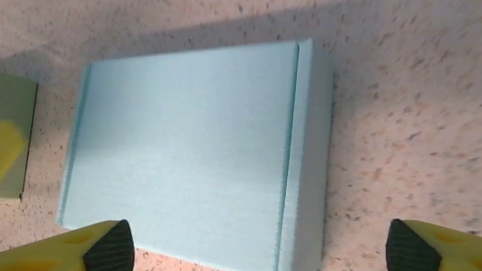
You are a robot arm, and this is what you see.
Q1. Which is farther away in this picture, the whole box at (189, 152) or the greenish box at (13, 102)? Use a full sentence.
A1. Checking the whole box at (189, 152) against the greenish box at (13, 102), the farther from the camera turns out to be the greenish box.

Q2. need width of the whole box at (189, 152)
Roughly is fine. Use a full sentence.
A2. To grasp the whole box at (189, 152), the gripper must open about 10 cm.

